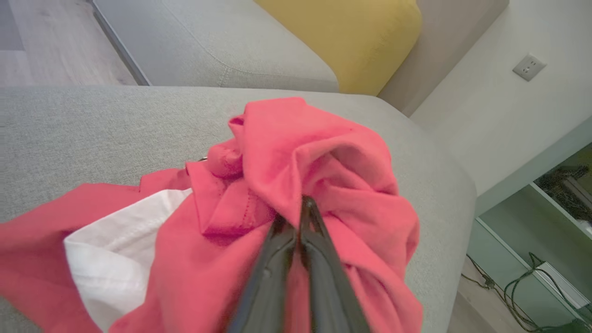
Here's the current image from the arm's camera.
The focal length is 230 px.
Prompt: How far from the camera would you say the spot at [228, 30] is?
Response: Roughly 62.9 cm.

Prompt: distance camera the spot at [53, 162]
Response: Roughly 18.4 cm.

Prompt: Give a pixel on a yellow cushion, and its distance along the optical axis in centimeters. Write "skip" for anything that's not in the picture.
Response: [342, 37], 88.4 cm

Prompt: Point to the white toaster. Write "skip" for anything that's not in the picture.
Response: skip

